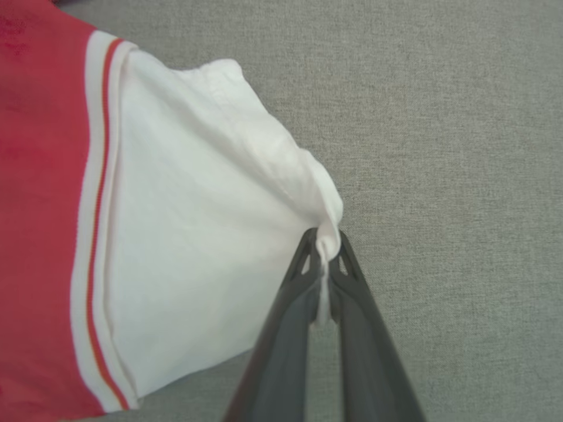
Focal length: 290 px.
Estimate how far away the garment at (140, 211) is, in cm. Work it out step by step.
Physical size ≈ 16.0 cm
Opposite edges: (140, 51), (140, 395)
Size in the image = 395 - 51 = 344 px
Distance = focal length * physical size / size in the image = 290 * 16.0 / 344 = 13.5 cm
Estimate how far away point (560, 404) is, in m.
0.16
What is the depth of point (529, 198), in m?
0.17
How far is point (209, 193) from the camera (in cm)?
13.1
